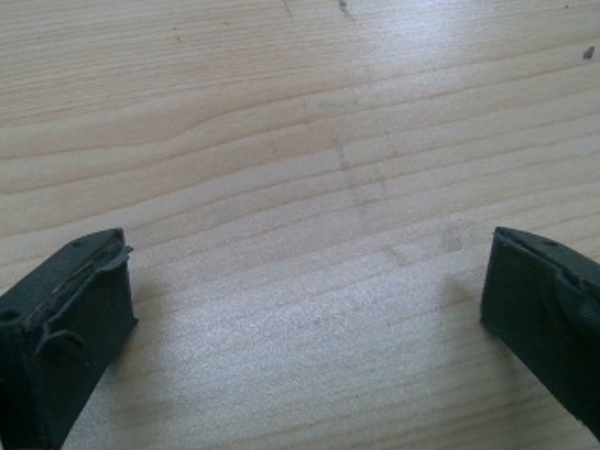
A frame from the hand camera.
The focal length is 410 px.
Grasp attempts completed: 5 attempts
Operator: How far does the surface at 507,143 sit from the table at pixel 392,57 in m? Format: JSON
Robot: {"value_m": 0.049}
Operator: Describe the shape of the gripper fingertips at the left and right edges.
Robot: Blocky and wedge-like
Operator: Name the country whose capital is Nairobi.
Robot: Kenya
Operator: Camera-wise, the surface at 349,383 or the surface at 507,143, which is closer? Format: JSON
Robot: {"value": "surface at 349,383"}
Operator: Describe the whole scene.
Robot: Two dark gripper fingers reach in from the lower left and lower right over a pale surface with a wood-grain pattern. The surface has a few dark marks and faint smudges, with light reflecting off it. Nothing is held between the fingers.
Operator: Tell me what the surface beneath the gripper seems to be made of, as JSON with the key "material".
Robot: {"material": "wood or wood-grain laminate"}
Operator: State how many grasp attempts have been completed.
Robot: 5 attempts
